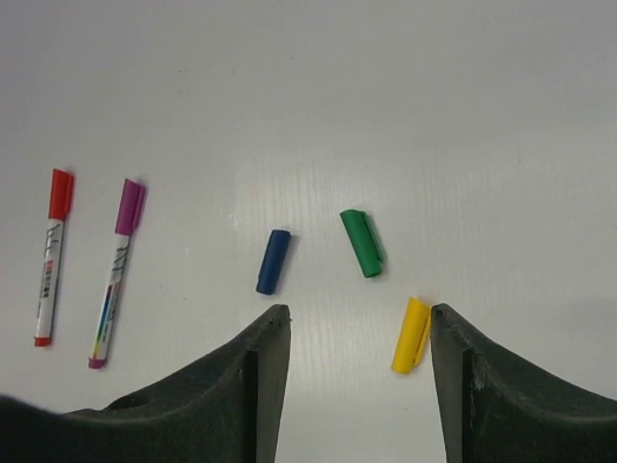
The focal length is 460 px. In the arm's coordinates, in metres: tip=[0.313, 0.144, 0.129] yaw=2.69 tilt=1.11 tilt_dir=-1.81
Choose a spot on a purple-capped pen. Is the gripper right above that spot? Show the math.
Purple-capped pen: at (132, 200)
Spot straight below the gripper: (441, 327)
Gap right in the picture: about -0.223 m
Gap up in the picture: about 0.095 m
Picture right, in the arm's axes = (cos(yaw), sin(yaw)) = (cos(2.69), sin(2.69)) = (-0.900, 0.436)
Picture up, in the arm's axes = (-sin(yaw), cos(yaw)) = (-0.436, -0.900)
Move = gap right * picture right + gap up * picture up = -0.223 * (-0.900, 0.436) + 0.095 * (-0.436, -0.900) = (0.159, -0.183) m
Target = tip + move = (0.313, 0.144) + (0.159, -0.183) = (0.472, -0.039) m
Distance to move = sqrt(0.159^2 + (-0.183)^2) = 0.242 m
Lined up (within 0.02 m)? 0.242 >= 0.02, so no
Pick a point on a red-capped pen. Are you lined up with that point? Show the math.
Red-capped pen: at (61, 194)
Spot straight below the gripper: (441, 327)
Gap right in the picture: about -0.300 m
Gap up in the picture: about 0.109 m
Picture right, in the arm's axes = (cos(yaw), sin(yaw)) = (cos(2.69), sin(2.69)) = (-0.900, 0.436)
Picture up, in the arm's axes = (-sin(yaw), cos(yaw)) = (-0.436, -0.900)
Move = gap right * picture right + gap up * picture up = -0.300 * (-0.900, 0.436) + 0.109 * (-0.436, -0.900) = (0.222, -0.229) m
Target = tip + move = (0.313, 0.144) + (0.222, -0.229) = (0.535, -0.085) m
Distance to move = sqrt(0.222^2 + (-0.229)^2) = 0.319 m
Lined up (within 0.02 m)? 0.319 >= 0.02, so no
